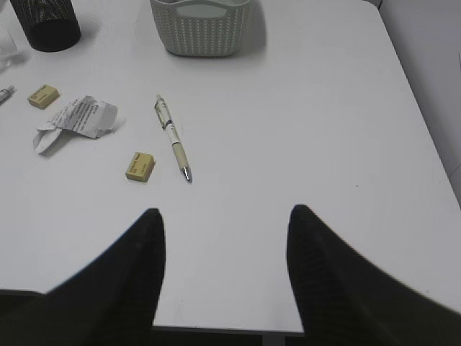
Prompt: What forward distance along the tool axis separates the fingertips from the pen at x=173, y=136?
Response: 30.9 centimeters

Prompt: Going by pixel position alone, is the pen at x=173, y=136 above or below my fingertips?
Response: above

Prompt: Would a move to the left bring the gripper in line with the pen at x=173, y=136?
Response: yes

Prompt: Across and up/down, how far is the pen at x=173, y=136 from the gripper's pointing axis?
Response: 6.2 centimeters to the left / 8.0 centimeters down

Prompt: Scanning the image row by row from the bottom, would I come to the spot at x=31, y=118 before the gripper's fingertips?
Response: no

